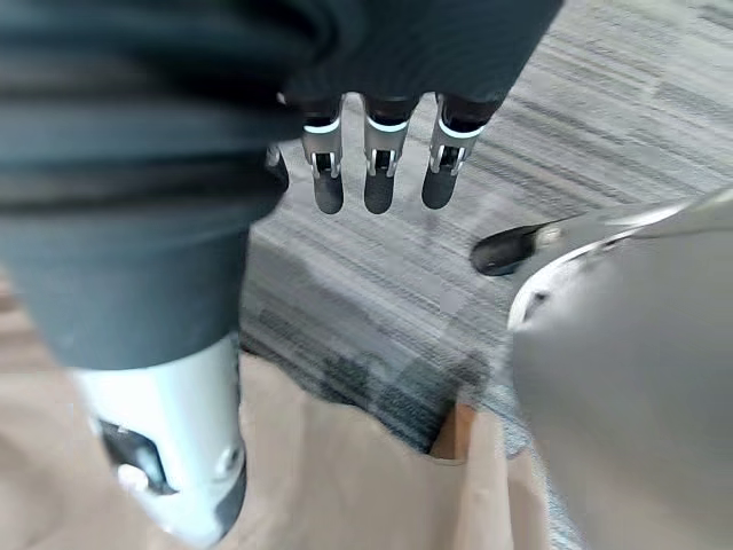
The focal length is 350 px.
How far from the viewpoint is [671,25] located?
581mm

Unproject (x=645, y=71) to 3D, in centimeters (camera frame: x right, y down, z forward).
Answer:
(49.2, -37.0, 58.0)

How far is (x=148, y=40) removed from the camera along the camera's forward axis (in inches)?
1.56

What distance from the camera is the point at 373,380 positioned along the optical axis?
61.3cm

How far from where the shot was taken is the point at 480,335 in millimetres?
583

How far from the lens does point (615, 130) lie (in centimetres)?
57.7

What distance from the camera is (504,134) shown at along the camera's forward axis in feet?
2.005

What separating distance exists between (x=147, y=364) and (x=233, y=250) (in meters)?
0.026

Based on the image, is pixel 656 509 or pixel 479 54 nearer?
pixel 479 54

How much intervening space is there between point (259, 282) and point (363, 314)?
0.221m

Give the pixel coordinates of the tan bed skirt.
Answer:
(345,469)

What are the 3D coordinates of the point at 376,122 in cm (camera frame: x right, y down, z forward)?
(0.8, -6.8, 14.0)

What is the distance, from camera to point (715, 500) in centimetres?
12.5

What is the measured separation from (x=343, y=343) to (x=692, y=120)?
692mm

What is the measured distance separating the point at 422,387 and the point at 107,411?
0.565m

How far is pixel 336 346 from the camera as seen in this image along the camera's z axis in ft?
2.081

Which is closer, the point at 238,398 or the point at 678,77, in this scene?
the point at 238,398
